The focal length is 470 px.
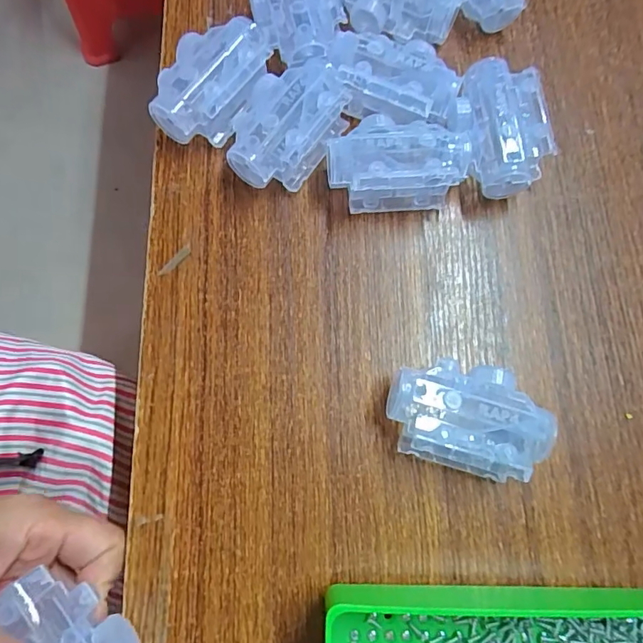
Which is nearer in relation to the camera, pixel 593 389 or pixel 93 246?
pixel 593 389

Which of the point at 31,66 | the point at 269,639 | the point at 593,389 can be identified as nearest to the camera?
the point at 269,639

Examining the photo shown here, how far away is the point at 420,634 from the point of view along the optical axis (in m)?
0.192

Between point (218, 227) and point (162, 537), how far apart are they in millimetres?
148

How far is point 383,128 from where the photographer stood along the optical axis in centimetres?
23.3

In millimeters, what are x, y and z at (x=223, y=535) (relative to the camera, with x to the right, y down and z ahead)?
(-43, 95, 209)

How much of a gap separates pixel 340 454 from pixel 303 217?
0.396 ft

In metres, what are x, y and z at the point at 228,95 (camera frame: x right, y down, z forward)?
(-0.045, -0.111, 0.232)

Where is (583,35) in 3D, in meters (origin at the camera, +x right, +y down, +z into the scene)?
(0.157, -0.171, 0.283)

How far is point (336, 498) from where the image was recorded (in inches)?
8.47

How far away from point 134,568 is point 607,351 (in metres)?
0.245

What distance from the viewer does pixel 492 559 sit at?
212mm

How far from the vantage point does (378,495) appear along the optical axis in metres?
0.216

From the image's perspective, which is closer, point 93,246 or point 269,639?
point 269,639

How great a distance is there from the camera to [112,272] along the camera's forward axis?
1.249 meters

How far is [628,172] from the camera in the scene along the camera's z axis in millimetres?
263

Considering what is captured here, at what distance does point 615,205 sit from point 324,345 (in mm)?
177

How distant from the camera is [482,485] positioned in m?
0.218

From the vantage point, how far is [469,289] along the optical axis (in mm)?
242

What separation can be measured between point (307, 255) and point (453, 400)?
10.1cm

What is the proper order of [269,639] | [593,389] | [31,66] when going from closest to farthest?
[269,639], [593,389], [31,66]

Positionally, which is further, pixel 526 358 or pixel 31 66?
pixel 31 66

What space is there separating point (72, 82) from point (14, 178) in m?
0.331
